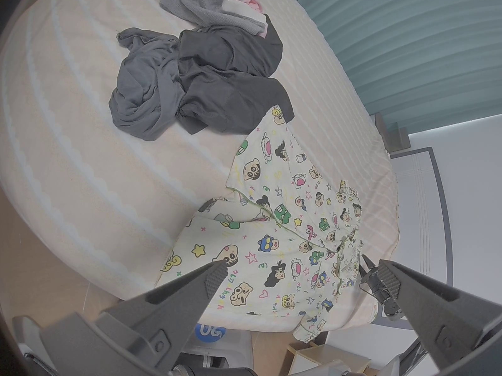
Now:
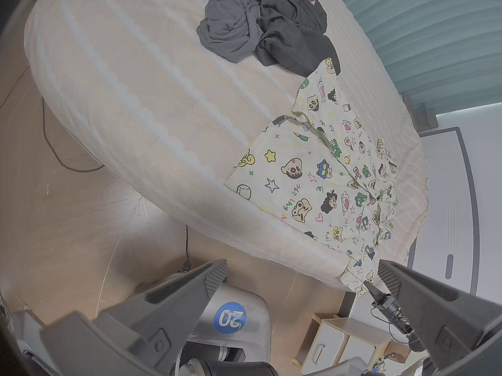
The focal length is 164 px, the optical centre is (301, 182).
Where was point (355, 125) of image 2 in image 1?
[312, 175]
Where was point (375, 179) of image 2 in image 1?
[335, 229]
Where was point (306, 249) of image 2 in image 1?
[252, 322]
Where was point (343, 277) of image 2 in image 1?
[296, 332]
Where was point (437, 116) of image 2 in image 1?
[410, 136]
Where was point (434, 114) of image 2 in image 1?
[407, 134]
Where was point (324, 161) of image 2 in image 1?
[267, 236]
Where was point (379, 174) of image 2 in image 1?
[341, 220]
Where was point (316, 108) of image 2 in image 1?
[256, 176]
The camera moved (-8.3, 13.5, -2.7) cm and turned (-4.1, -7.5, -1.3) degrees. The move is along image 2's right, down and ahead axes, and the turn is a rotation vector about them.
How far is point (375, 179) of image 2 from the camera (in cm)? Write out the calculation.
In image 1: (335, 229)
Lens distortion: small
Without the rotation = (335, 229) rotated by (4.1, 7.5, 1.3) degrees = (356, 219)
Disparity in y = 219 − 179 = 40 px
Pixels from centre = 219 − 182 = 37 px
Depth = (focal length × move down − pixels from centre × move ahead) / disparity = (164 × 13.5 − 37 × (-2.7)) / 40 = (2214 − (-99.9)) / 40 = 2313.9 / 40 = 57.8 cm
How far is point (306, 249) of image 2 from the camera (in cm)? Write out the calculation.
In image 1: (252, 322)
Lens distortion: too large to triangulate
Depth ≈ 33.4 cm
